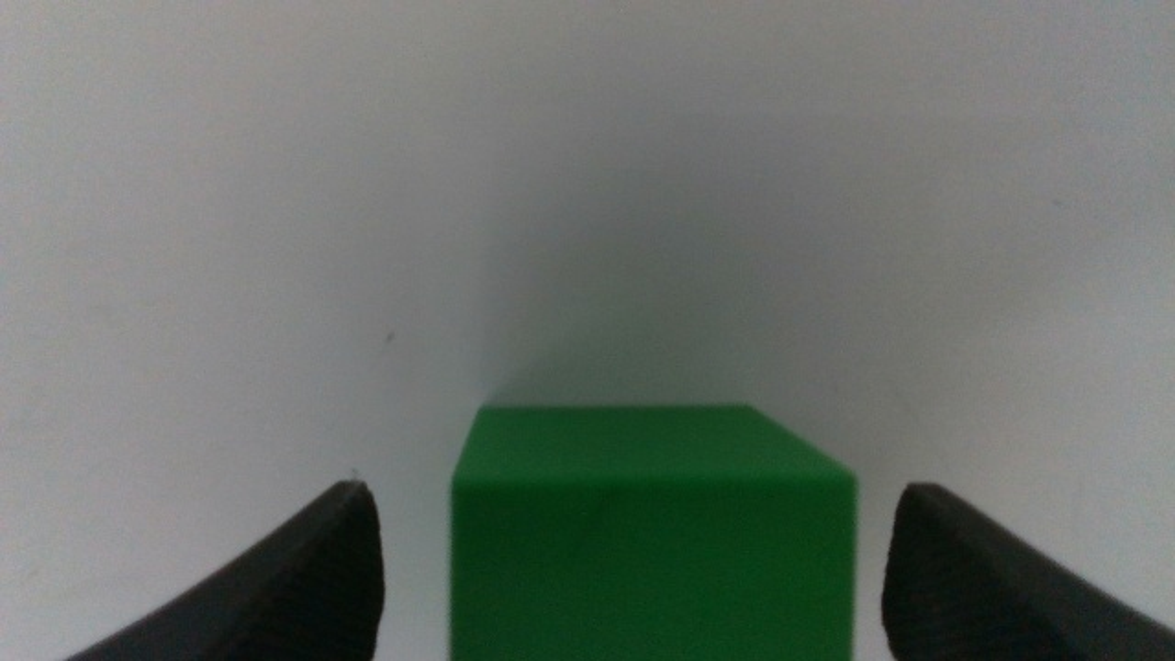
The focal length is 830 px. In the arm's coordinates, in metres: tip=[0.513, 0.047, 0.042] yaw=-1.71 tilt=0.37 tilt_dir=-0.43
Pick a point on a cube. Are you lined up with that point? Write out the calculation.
Cube: at (654, 533)
Going straight down, the gripper lands at: (626, 558)
Offset right in the image ≈ 0.004 m
Offset up in the image ≈ 0.004 m
Image right, in the arm's axes = (cos(yaw), sin(yaw)) = (cos(-1.71), sin(-1.71)) = (-0.139, -0.990)
Image up, in the arm's axes = (-sin(yaw), cos(yaw)) = (0.990, -0.139)
Move = offset right × image right + offset up × image up = 0.004 × (-0.139, -0.990) + 0.004 × (0.990, -0.139) = (0.003, -0.005) m
New position = tip + move = (0.513, 0.047) + (0.003, -0.005) = (0.516, 0.042) m
Length of the move = √(0.003² + (-0.005)²) = 0.006 m
Lined up (within 0.02 m)? 0.006 < 0.02, so yes
